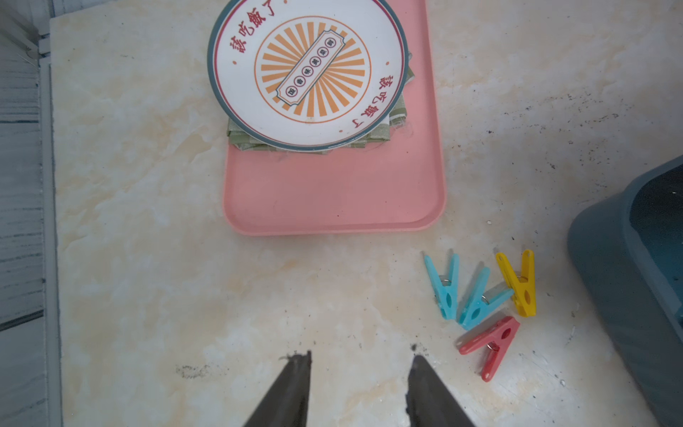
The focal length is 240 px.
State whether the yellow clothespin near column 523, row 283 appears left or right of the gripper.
right
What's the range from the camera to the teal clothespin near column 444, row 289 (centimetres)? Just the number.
21.0
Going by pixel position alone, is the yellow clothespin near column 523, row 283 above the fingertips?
yes
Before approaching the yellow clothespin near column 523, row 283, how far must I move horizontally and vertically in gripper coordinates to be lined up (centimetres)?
15.2 right, 4.9 down
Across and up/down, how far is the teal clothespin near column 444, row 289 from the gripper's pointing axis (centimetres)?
8.4 right, 5.4 down
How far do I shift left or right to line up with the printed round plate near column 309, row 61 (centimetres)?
4.2 left
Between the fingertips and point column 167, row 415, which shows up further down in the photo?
point column 167, row 415
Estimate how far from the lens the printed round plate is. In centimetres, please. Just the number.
25.5
